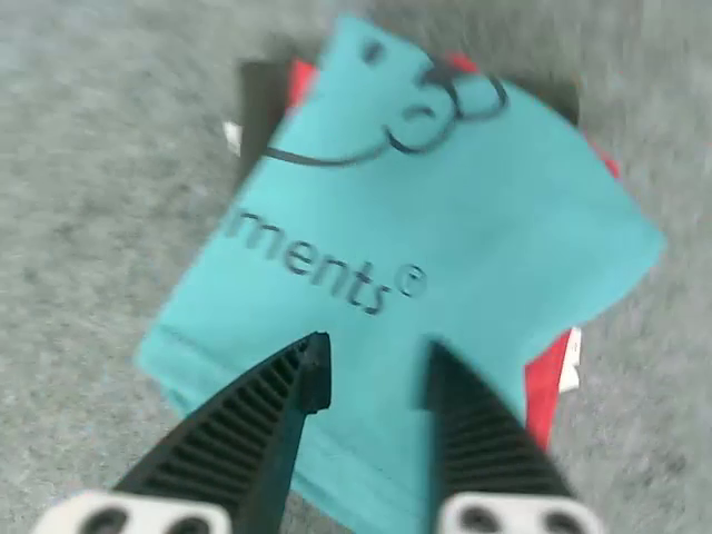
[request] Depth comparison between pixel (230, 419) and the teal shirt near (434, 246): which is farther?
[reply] That would be the teal shirt near (434, 246).
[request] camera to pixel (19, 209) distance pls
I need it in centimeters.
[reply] 25.8 cm from the camera.
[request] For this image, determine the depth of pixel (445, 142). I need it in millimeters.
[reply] 204 mm or so.
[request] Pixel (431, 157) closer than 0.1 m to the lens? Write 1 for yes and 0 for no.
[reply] 0
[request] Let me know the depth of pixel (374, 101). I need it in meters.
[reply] That's 0.204 m.
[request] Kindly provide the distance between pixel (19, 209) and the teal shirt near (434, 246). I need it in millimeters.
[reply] Looks like 214 mm.
